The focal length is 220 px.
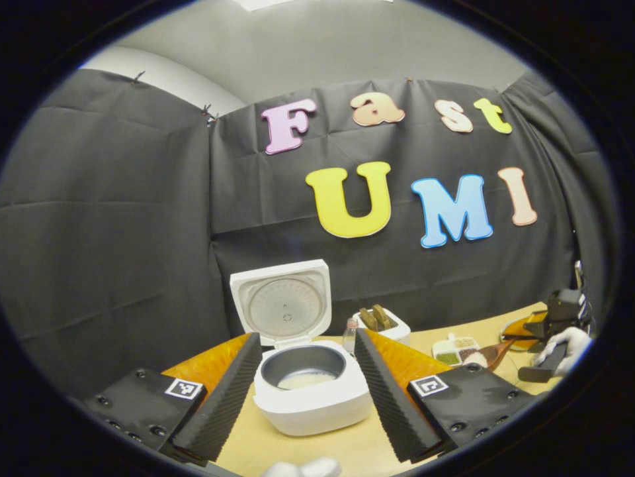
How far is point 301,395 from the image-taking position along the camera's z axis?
0.959 ft

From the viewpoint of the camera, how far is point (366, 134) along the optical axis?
79.7 centimetres

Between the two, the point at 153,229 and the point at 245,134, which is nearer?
the point at 153,229

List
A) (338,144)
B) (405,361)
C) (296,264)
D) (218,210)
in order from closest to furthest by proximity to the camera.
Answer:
(405,361)
(296,264)
(338,144)
(218,210)

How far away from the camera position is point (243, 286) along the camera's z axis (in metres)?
0.463

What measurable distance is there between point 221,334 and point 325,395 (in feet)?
2.426

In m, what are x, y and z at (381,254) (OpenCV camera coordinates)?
(0.253, 0.071, 0.797)

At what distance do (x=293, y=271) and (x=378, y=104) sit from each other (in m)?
0.920

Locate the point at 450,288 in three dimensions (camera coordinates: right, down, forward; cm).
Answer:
(55.6, 23.2, 73.5)

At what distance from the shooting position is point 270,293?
49.9 centimetres

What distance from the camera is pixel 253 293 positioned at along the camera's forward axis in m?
0.480

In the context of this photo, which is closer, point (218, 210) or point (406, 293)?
point (406, 293)

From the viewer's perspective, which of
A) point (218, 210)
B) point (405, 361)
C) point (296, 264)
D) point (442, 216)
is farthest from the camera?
point (218, 210)

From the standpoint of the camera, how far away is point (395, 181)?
775 mm

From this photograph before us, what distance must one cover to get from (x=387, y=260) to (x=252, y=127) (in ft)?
3.189

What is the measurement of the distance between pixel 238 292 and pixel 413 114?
1042 millimetres

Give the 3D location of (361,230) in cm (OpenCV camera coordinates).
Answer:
(17.1, -3.7, 80.8)

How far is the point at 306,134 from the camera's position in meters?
0.858

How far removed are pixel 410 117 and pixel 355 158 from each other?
36.5 centimetres

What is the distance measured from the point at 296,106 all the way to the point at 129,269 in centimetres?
109.5

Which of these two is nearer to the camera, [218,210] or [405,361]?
[405,361]

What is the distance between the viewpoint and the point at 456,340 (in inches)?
20.79

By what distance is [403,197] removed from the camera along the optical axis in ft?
2.529
